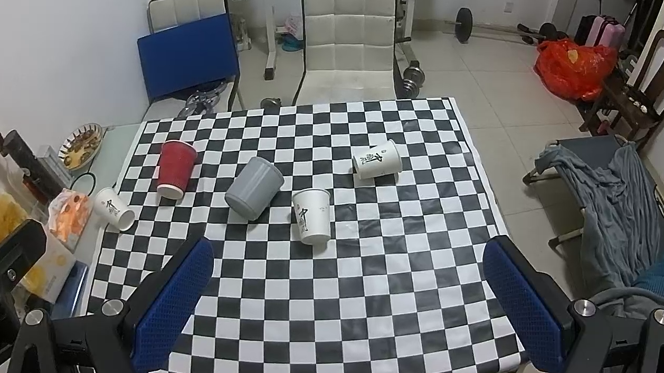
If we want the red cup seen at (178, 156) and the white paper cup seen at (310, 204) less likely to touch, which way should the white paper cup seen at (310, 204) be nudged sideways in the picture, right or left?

right

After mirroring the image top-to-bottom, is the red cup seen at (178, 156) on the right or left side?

left

